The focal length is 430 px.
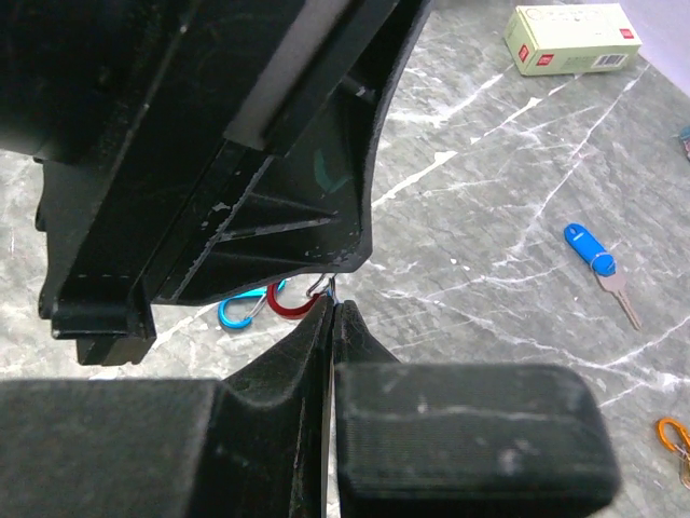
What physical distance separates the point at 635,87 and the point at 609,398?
12.60 inches

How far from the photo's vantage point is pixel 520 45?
0.392m

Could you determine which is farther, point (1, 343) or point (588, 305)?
point (588, 305)

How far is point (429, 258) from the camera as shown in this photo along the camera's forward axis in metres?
0.307

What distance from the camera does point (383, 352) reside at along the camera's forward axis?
9.4 cm

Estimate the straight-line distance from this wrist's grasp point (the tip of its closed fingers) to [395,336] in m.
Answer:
0.139

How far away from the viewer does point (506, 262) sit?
1.041 feet

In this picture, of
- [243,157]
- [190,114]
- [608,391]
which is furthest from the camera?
[608,391]

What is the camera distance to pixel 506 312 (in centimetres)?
30.1

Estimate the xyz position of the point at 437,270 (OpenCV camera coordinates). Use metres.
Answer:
(0.060, 0.010, 0.304)

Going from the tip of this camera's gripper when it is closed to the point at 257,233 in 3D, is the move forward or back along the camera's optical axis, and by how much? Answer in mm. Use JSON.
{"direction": "back", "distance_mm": 52}

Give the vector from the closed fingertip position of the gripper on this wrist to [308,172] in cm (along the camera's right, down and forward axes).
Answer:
(-0.8, -3.8, -4.4)

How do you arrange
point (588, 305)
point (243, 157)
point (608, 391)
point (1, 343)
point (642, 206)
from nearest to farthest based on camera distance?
point (243, 157) < point (1, 343) < point (608, 391) < point (588, 305) < point (642, 206)

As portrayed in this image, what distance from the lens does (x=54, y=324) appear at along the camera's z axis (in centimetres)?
6.2

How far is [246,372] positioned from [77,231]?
0.040 metres

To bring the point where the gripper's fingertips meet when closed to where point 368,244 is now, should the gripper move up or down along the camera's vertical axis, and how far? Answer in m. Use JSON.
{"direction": "up", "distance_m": 0.021}

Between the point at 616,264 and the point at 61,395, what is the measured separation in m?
0.380

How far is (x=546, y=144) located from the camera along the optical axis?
1.222ft

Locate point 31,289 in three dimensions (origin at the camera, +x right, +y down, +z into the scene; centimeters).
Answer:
(-19.3, 2.0, 25.2)

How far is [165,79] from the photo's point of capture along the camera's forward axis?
0.152 feet

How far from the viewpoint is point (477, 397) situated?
32mm

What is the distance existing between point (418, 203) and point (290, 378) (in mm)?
260

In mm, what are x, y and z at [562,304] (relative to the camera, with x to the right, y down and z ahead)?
(154, 36, 311)

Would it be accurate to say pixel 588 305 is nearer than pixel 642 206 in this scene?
Yes

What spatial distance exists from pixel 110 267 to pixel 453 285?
10.32 inches

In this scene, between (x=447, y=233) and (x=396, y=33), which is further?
(x=447, y=233)

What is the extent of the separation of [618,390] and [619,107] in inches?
10.83
